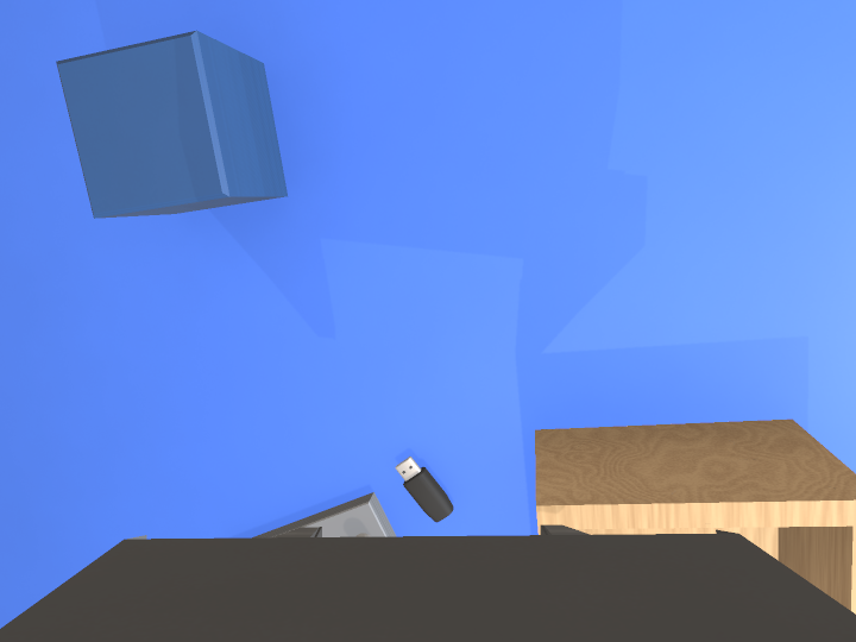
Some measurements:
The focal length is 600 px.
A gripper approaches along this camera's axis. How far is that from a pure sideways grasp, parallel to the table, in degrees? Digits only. 75
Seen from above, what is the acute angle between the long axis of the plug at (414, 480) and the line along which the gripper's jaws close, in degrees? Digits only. 52
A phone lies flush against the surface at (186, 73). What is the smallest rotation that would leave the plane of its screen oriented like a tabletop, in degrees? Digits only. 0
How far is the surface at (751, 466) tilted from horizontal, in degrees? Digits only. 90
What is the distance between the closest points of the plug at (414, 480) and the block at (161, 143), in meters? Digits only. 0.111
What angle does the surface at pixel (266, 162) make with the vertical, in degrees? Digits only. 0
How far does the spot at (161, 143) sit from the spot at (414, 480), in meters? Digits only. 0.148
